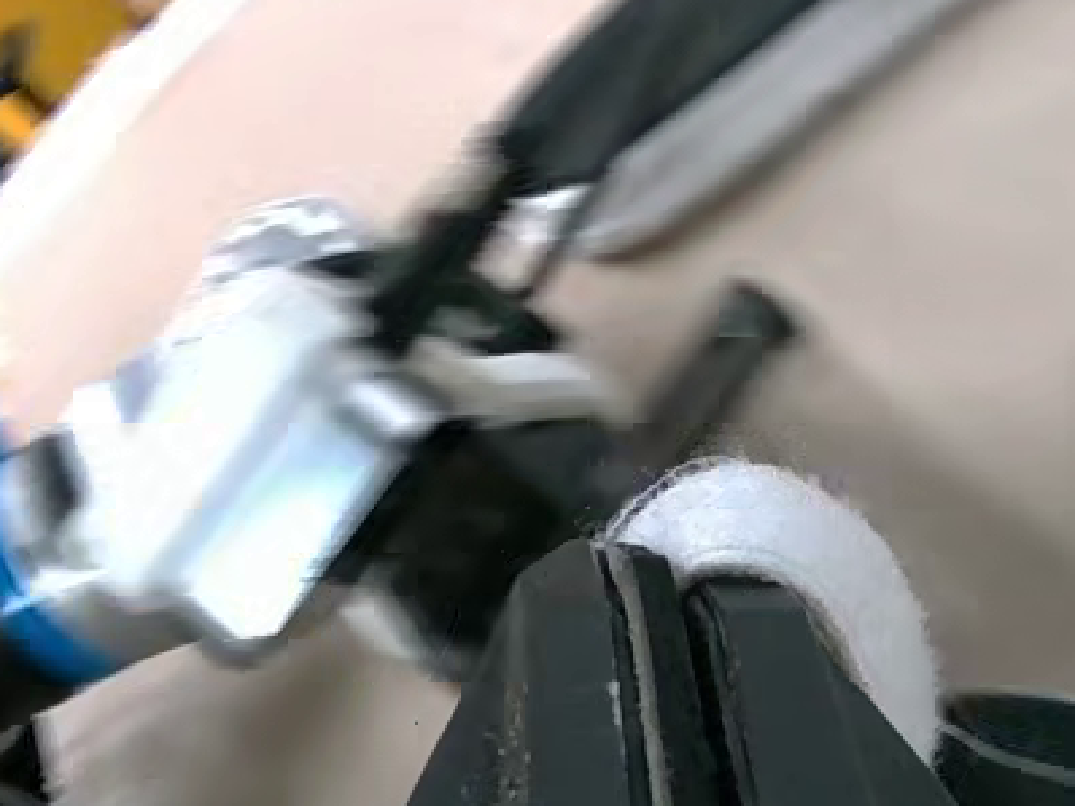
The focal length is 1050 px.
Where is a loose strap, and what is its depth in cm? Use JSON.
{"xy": [804, 562], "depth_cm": 9.1}
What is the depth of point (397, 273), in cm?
15.4
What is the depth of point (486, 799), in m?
0.06
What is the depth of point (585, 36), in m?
0.33
